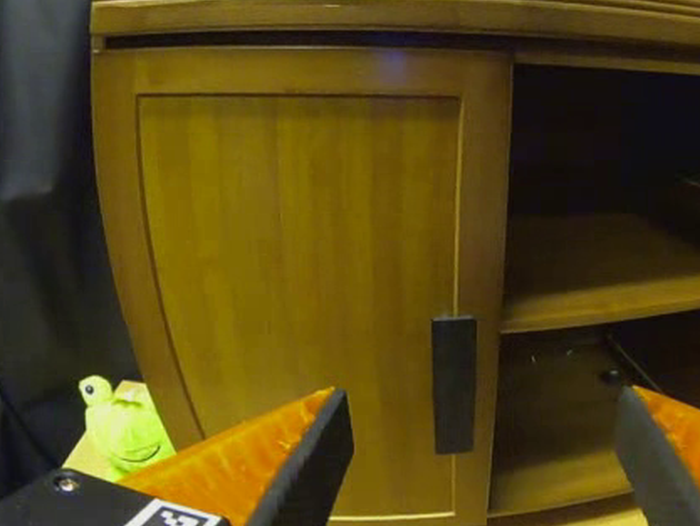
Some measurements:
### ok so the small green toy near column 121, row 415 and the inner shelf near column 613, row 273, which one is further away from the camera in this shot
the small green toy

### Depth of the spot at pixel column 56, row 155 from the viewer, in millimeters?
The camera is 681 millimeters from the spot at pixel column 56, row 155.

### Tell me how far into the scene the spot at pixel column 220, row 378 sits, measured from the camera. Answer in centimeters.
The camera is 39.8 centimeters from the spot at pixel column 220, row 378.

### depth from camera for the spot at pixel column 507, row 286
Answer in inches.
Roughly 17.3 inches from the viewpoint.

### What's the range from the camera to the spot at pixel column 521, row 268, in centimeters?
Close to 47.9 centimeters.

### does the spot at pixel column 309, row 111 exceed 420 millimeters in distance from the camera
No.

